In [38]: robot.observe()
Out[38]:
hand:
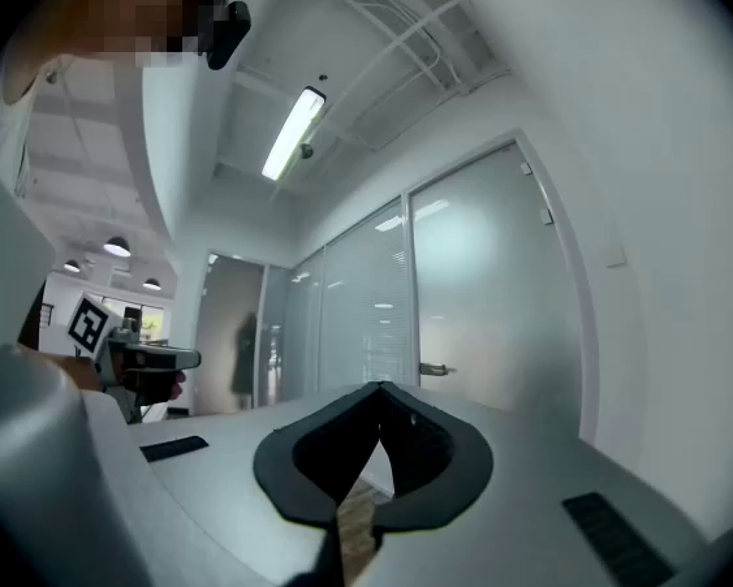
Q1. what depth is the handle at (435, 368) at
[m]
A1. 1.03 meters

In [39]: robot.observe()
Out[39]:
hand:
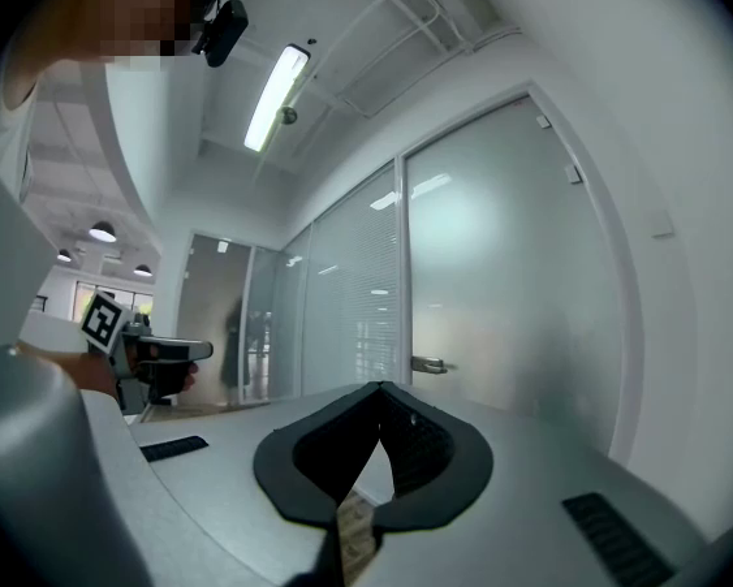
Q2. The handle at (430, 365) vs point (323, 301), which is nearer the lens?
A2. the handle at (430, 365)

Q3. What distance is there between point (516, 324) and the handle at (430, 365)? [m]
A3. 0.40 meters

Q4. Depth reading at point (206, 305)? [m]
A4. 2.12 meters

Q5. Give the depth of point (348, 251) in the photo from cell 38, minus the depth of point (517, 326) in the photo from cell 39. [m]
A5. 1.27 meters

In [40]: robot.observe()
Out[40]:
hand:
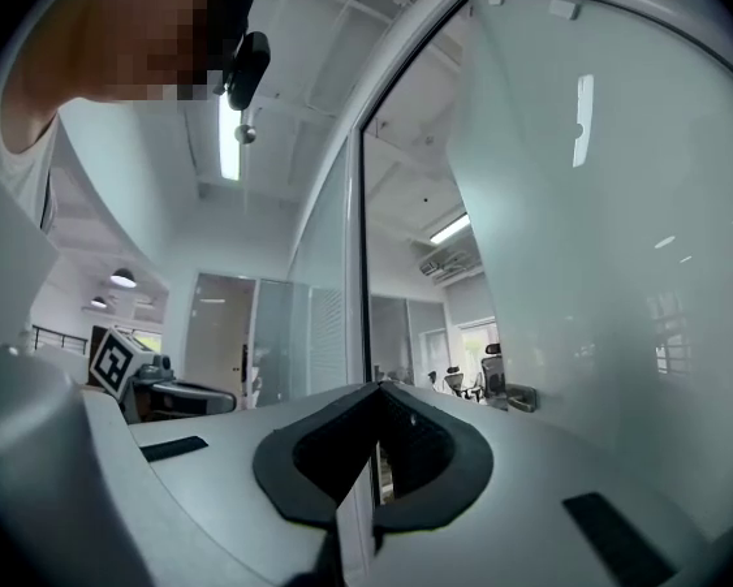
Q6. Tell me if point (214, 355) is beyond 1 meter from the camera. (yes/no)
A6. yes

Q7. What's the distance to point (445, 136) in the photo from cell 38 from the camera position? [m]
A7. 1.15 meters

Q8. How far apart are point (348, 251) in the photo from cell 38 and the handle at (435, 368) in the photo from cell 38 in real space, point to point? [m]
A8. 1.30 meters

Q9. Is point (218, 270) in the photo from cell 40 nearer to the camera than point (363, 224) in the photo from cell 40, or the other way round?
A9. point (363, 224) in the photo from cell 40

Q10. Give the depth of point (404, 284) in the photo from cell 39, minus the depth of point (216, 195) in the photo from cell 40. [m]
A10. -1.51 meters

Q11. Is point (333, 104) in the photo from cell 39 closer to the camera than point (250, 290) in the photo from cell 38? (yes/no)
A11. yes

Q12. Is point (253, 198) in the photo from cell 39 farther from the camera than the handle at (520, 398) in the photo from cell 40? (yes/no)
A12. yes

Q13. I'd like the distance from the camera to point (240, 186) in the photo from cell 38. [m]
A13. 2.59 meters

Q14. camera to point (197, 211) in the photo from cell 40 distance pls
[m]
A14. 2.33 meters

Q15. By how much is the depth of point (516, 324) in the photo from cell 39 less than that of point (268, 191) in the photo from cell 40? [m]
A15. 1.99 meters

